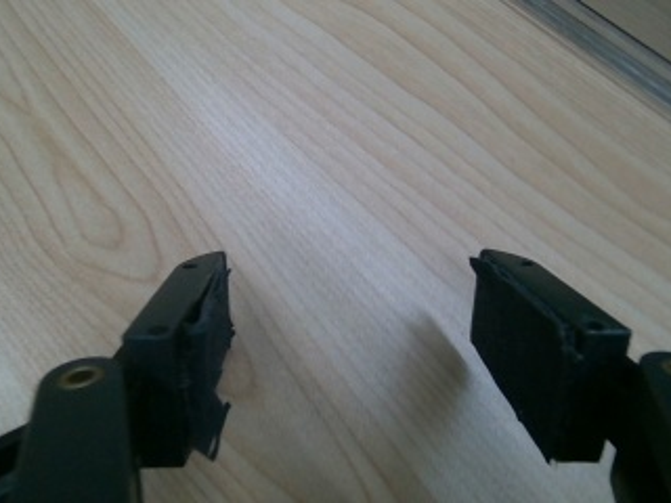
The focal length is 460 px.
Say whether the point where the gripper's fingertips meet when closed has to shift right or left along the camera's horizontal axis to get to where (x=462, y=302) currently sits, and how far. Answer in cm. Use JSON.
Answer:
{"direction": "right", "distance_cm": 2.9}

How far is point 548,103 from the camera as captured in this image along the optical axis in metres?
0.16

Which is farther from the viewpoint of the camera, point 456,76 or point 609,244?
point 456,76

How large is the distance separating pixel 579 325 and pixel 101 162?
11.9 cm

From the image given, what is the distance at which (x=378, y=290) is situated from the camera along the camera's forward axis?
0.387ft

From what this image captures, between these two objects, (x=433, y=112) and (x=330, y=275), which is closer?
(x=330, y=275)

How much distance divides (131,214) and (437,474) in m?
0.10

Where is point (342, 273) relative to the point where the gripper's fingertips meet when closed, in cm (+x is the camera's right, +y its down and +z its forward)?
(-0.2, -0.1, 0.6)

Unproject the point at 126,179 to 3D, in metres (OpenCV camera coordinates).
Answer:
(-0.057, -0.020, 0.121)

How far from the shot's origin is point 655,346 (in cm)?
12.3

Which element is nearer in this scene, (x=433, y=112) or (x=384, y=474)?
(x=384, y=474)

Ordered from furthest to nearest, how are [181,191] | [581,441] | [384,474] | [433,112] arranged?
1. [433,112]
2. [181,191]
3. [384,474]
4. [581,441]

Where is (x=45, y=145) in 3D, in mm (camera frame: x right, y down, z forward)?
(-81, -29, 122)

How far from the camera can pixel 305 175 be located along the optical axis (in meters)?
0.13

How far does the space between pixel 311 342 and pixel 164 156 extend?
6.7 centimetres

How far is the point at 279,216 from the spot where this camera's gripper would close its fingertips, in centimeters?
2.7

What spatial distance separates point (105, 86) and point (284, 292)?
8.5 cm

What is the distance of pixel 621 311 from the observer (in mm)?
126

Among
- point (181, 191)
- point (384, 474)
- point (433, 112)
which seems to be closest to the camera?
point (384, 474)

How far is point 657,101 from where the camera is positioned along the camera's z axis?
0.538 ft

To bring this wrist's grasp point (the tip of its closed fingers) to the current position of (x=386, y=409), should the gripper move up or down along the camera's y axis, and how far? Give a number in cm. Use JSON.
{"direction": "down", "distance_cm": 3.0}

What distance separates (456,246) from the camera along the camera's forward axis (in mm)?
127

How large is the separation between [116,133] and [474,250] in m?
0.11

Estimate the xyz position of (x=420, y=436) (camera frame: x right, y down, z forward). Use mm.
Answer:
(19, 42, 104)

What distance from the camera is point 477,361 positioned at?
0.11 meters

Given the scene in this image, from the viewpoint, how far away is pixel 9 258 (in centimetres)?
10.7
